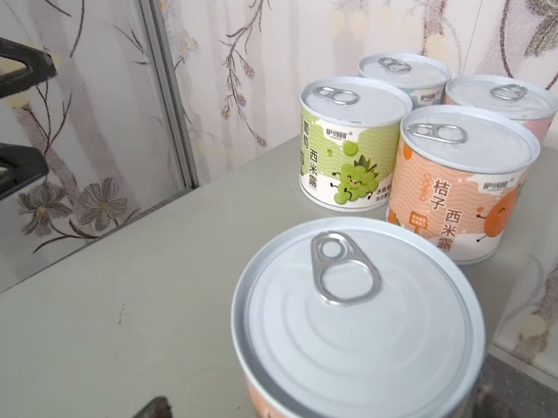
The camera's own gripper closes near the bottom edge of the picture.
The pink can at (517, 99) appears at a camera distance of 10 inches.
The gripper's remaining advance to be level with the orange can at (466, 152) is 5 inches.
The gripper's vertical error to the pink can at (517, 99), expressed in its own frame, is 2 inches up.
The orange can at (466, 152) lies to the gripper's right.
